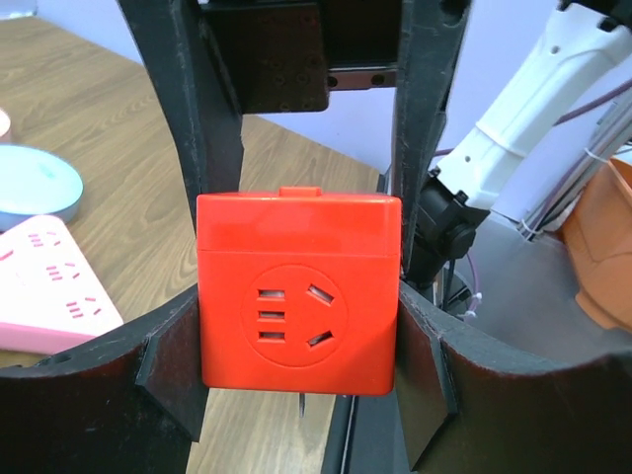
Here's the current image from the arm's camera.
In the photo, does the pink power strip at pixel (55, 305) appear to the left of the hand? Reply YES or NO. YES
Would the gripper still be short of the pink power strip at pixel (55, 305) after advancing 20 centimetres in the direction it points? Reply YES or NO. NO
